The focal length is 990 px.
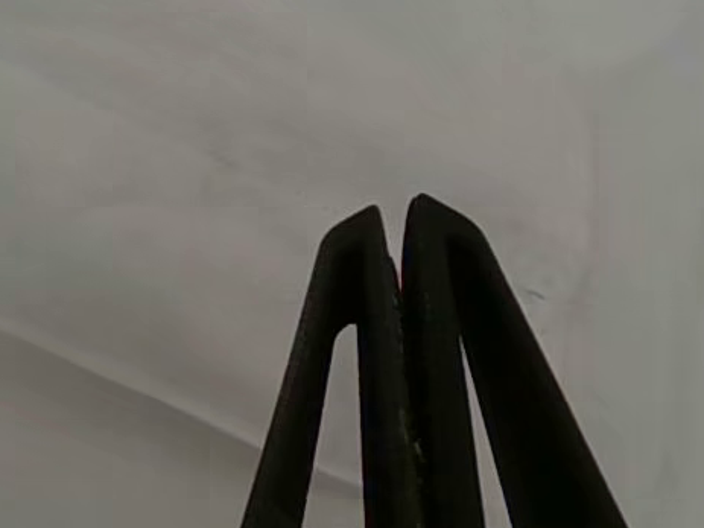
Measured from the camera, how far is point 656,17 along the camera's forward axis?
0.267m

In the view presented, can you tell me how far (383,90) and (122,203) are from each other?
0.056m

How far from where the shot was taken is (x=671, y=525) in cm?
19.7

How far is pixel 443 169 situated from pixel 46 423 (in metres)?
0.090

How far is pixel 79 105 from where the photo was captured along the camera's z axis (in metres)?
0.178

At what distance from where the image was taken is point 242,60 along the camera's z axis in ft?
0.617

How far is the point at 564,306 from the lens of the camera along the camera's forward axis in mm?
213

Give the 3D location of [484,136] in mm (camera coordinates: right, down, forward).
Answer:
(26, -26, 200)

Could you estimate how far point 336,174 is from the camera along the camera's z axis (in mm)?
193

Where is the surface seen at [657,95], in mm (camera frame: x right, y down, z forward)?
(76, -43, 253)

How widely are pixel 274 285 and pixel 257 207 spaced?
15mm

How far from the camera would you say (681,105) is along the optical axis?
253 millimetres

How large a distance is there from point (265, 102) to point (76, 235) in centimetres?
4.3

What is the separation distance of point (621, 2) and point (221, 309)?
0.486 feet

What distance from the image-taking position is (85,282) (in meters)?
0.180

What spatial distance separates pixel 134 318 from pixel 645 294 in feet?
0.370

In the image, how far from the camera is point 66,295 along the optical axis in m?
0.180

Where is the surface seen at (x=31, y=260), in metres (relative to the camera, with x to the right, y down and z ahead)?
(-0.059, -0.001, 0.178)
